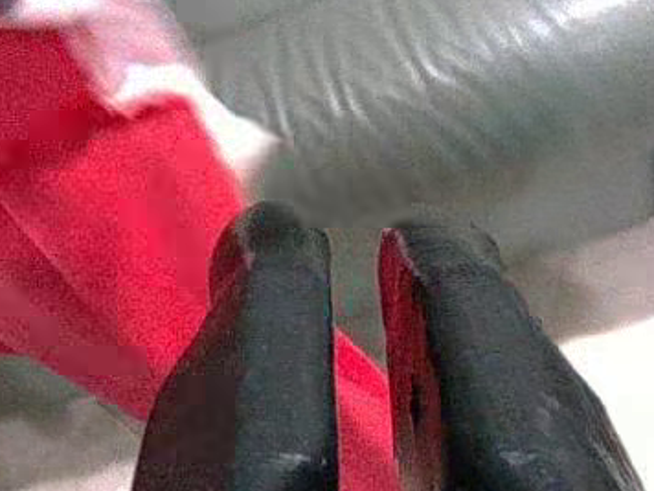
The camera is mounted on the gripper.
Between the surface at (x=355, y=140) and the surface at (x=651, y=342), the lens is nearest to the surface at (x=355, y=140).
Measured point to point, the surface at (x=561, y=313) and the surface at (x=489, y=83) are 38 cm apart.
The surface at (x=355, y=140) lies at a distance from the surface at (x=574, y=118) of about 18 cm.
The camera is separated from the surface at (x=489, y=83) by 58 cm.
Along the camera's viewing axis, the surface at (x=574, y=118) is 60 cm out.
